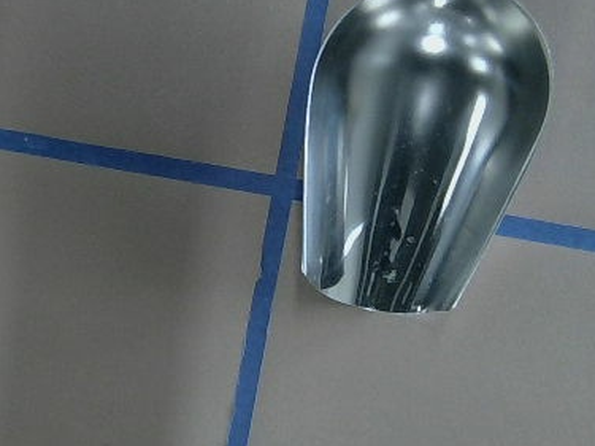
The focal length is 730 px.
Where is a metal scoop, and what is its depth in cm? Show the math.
Pixel: (433, 75)
Edges: (316, 63), (548, 98)
Size in the image = √((548 - 316)² + (98 - 63)²) = 235 px
Actual size ≈ 10.1 cm
Distance from the camera = focal length × actual size / size in the image = 730 × 10.1 / 235 = 31.4 cm
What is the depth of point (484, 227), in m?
0.32
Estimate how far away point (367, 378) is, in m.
0.35
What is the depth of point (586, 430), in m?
0.34
